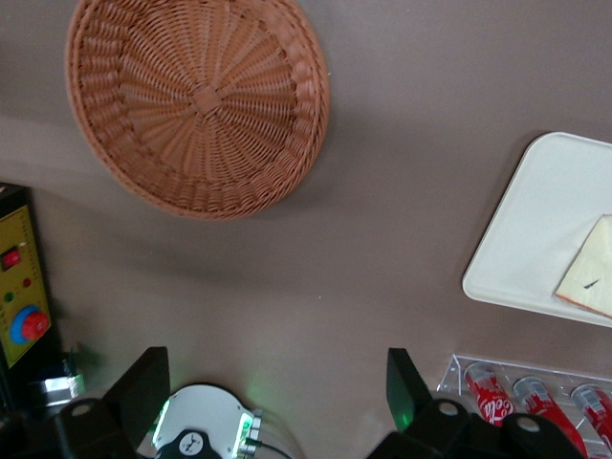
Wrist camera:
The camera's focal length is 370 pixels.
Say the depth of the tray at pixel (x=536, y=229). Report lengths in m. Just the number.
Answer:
0.530
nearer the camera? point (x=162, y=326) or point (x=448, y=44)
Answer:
point (x=448, y=44)
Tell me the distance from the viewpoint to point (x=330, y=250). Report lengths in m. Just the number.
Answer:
0.561
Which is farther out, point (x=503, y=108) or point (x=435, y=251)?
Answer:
point (x=435, y=251)
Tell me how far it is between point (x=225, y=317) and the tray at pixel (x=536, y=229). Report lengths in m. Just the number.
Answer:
0.504
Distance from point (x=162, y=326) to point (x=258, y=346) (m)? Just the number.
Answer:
0.173
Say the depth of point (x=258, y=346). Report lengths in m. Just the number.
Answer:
0.659
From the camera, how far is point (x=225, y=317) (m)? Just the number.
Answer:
0.632
